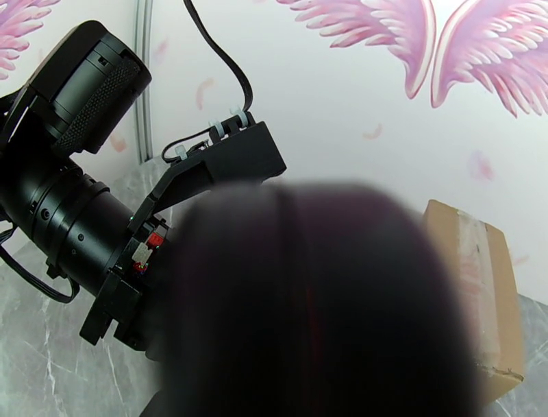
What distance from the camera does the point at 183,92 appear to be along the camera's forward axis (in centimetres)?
56.0

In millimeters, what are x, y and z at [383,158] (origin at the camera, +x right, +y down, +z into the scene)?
(168, -85, 454)

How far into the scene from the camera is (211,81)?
52.1 cm

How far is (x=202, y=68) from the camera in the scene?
0.51 meters

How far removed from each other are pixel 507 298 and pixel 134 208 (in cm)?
59.2

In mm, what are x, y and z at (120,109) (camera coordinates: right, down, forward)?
(-90, -56, 133)

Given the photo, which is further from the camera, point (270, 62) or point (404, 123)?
point (270, 62)

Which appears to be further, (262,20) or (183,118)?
(183,118)

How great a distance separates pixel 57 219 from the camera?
0.363ft

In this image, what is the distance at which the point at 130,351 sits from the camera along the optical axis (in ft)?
0.92

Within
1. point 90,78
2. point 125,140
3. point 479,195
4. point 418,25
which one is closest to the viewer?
point 90,78

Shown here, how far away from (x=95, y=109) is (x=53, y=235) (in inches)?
2.70

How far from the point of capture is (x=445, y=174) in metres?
0.42

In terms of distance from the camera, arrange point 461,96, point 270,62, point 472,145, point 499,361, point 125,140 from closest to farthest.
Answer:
point 499,361 < point 461,96 < point 472,145 < point 270,62 < point 125,140

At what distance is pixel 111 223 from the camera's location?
5.08 inches

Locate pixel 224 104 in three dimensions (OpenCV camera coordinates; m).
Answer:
(-0.115, -0.208, 0.535)

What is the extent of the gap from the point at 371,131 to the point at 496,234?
0.842 feet

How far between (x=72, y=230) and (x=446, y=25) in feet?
1.60

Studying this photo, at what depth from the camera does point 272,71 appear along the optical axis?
1.517ft

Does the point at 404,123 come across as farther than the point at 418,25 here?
Yes

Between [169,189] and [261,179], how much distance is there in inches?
1.96

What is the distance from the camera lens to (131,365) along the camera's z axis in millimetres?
267

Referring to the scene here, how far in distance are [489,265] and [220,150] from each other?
11.30 inches
